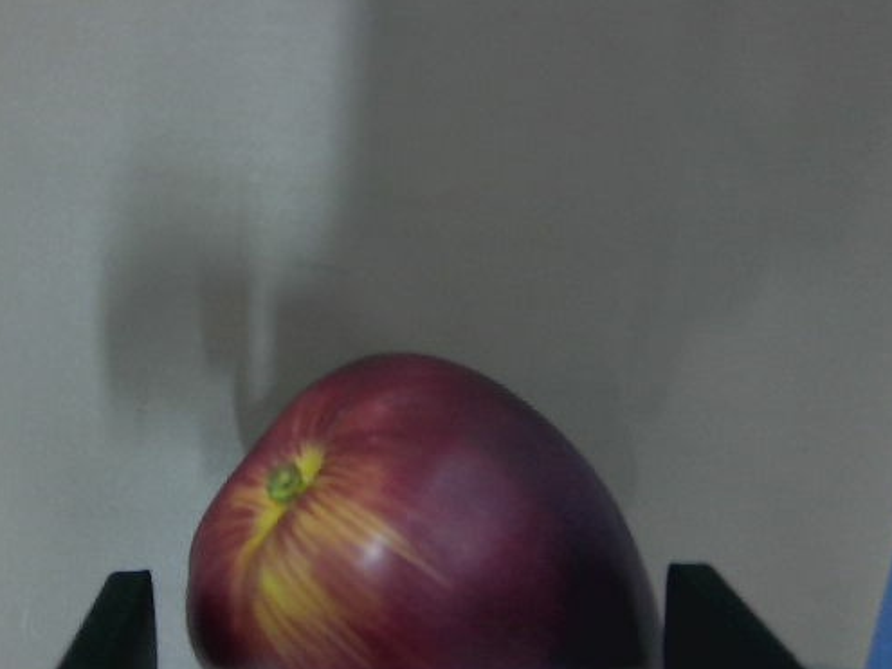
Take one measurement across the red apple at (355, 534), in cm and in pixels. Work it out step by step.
Real size ~ 7.9 cm
Edge pixels: (197, 534), (629, 534)
Size in pixels = 629 - 197 = 432 px
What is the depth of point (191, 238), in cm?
17.5
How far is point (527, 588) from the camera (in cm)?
12.9
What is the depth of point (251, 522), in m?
0.14
